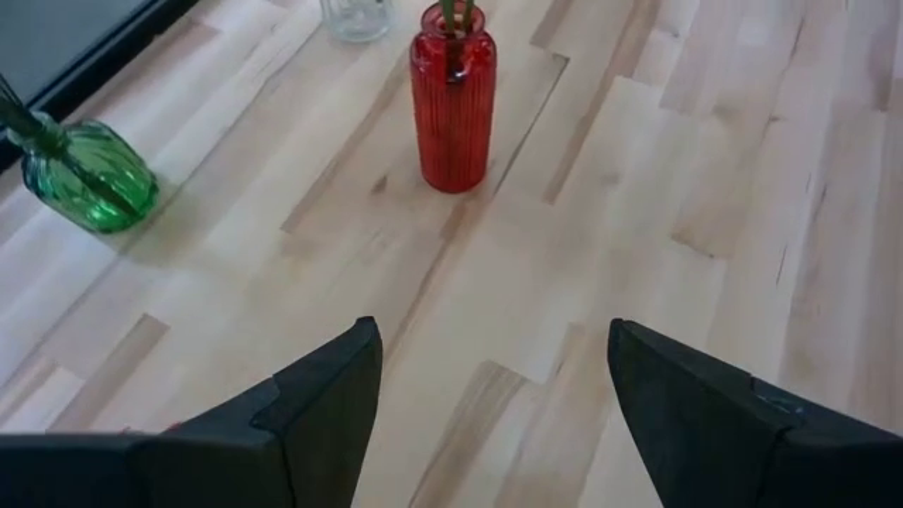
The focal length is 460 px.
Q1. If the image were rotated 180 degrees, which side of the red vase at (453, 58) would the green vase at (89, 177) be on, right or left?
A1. Right.

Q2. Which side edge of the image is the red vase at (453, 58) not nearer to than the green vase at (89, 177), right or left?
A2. Left.

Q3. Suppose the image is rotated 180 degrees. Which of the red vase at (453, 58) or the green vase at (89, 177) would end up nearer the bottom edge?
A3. The red vase.

